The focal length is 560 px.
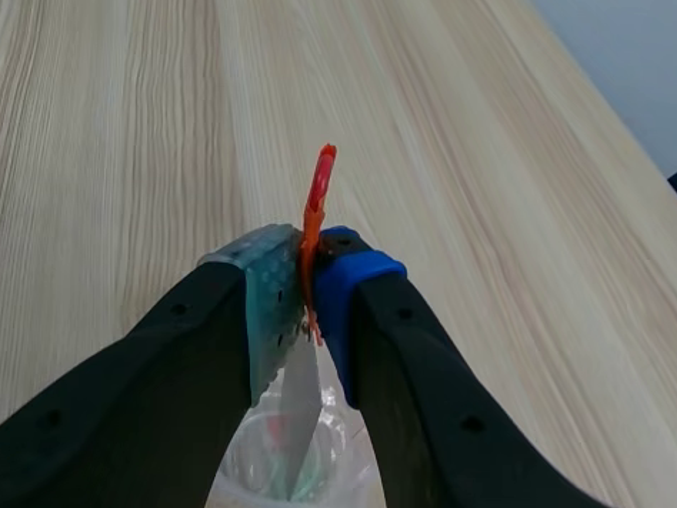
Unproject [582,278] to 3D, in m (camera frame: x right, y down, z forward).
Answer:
(0.180, 0.018, 0.406)

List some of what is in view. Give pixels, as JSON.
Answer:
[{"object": "tag", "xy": [319, 186]}, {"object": "strip", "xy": [299, 408]}]

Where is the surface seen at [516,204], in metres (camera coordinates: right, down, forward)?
(0.143, -0.040, 0.443)

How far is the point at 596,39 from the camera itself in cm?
69.4

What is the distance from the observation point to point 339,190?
16.44 inches

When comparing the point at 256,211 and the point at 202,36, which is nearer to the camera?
the point at 256,211

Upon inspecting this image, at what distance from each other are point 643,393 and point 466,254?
14.6 centimetres

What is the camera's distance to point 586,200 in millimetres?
462

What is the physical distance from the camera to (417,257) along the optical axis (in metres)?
0.391

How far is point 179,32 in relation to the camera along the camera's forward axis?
0.501 meters

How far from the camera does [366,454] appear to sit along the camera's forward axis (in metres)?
0.302

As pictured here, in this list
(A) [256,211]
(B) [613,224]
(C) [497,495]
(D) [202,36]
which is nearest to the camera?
(C) [497,495]

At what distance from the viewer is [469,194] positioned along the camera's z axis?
0.439 m

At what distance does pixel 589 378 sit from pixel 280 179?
25.2 cm

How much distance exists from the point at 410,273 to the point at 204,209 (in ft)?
0.481

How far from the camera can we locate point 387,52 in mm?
543

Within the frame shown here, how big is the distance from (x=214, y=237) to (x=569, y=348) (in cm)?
24.6

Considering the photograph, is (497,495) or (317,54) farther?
(317,54)
